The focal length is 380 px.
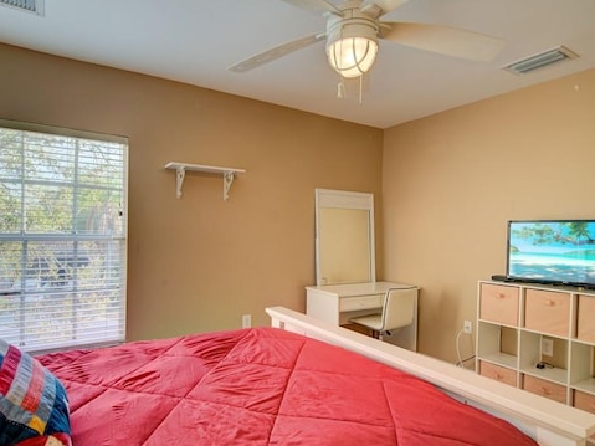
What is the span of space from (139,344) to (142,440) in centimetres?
83

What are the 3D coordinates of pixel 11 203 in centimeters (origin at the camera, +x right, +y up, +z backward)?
(-188, 13, -239)

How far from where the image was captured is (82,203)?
2649mm

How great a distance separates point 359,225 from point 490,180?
130 centimetres

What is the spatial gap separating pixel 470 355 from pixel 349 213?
1.78 m

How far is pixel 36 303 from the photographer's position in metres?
2.45

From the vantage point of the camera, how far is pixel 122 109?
9.18 feet

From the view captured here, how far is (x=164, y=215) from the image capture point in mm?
2967

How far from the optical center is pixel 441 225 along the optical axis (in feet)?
12.6

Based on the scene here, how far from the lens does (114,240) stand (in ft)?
9.07

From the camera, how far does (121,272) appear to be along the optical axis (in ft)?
9.11

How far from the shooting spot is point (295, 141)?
12.3ft

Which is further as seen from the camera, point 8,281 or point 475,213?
point 475,213

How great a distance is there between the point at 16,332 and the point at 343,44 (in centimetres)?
263

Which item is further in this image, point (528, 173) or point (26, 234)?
point (528, 173)

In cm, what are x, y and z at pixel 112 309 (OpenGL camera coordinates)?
(-138, -65, -273)

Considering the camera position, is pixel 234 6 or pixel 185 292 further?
pixel 185 292

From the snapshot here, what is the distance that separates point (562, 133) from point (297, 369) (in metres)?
2.82

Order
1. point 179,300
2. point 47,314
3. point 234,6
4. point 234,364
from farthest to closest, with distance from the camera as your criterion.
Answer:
point 179,300, point 47,314, point 234,6, point 234,364

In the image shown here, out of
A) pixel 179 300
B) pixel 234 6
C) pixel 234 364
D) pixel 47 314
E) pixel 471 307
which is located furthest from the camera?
pixel 471 307

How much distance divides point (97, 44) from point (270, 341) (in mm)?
2172

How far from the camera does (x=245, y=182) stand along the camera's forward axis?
11.2 feet

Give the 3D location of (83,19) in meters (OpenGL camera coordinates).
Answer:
(-1.23, 1.17, -2.16)
